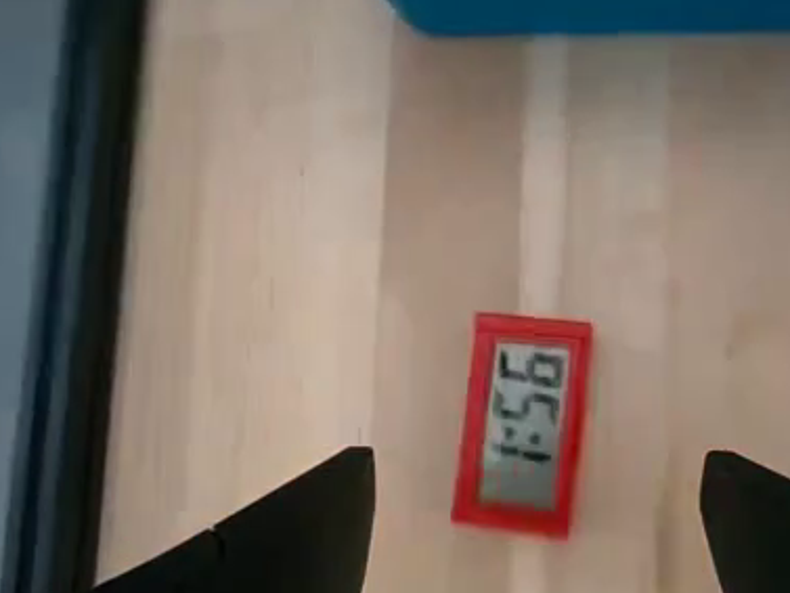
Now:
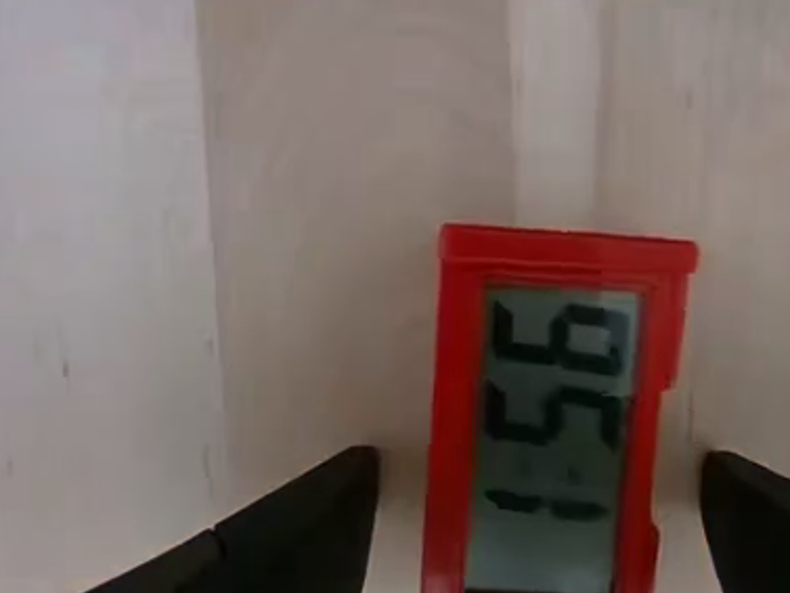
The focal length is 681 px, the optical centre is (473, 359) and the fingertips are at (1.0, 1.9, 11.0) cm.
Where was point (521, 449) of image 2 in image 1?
[509, 422]
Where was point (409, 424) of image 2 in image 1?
[455, 405]
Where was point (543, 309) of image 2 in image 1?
[523, 354]
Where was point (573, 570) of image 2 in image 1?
[532, 487]
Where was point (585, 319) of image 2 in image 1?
[543, 360]
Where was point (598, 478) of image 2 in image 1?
[547, 440]
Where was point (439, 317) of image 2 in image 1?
[472, 348]
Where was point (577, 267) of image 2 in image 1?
[538, 334]
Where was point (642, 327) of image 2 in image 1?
[570, 365]
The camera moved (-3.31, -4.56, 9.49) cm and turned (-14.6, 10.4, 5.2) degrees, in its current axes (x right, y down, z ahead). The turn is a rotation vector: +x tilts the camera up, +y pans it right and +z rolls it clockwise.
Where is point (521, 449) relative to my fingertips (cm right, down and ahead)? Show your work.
Match in image 1: (509, 422)
Lens distortion: small
With the camera's turn undone = (509, 422) rotated by (14.6, -10.4, -5.2) degrees = (382, 249)
Shift in y = 249 - 449 = -200 px
Pixels from centre = 249 - 359 = -110 px
Depth = (focal length * move down - pixels from centre * move ahead) / shift = (681 * (-4.56) - (-110) * 9.49) / (-200) = (-3105.36 - (-1043.9)) / (-200) = -2061.46 / (-200) = 10.3 cm
Right of the camera = (x - centre x) * depth / focal length = (521 - 473) * 10.3 / 681 = 0.7 cm
Down from the camera = (y - centre y) * depth / focal length = (449 - 359) * 10.3 / 681 = 1.4 cm
Offset = (right, down, depth) - fingertips = (0.7, 1.4, 10.3) - (1.0, 1.9, 11.0) = (-0.3, -0.5, -0.7) cm
Between the fingers? yes
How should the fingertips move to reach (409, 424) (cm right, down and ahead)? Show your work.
Match in image 1: (455, 405)
Lens distortion: small
With the camera's turn undone = (455, 405) rotated by (14.6, -10.4, -5.2) degrees = (324, 236)
Shift in y = 236 - 424 = -188 px
Pixels from centre = 236 - 359 = -123 px
Depth = (focal length * move down - pixels from centre * move ahead) / shift = (681 * (-4.56) - (-123) * 9.49) / (-188) = (-3105.36 - (-1167.27)) / (-188) = -1938.09 / (-188) = 10.3 cm
Right of the camera = (x - centre x) * depth / focal length = (409 - 473) * 10.3 / 681 = -1.0 cm
Down from the camera = (y - centre y) * depth / focal length = (424 - 359) * 10.3 / 681 = 1.0 cm
Offset = (right, down, depth) - fingertips = (-1.0, 1.0, 10.3) - (1.0, 1.9, 11.0) = (-2.0, -0.9, -0.7) cm
Between the fingers? maybe
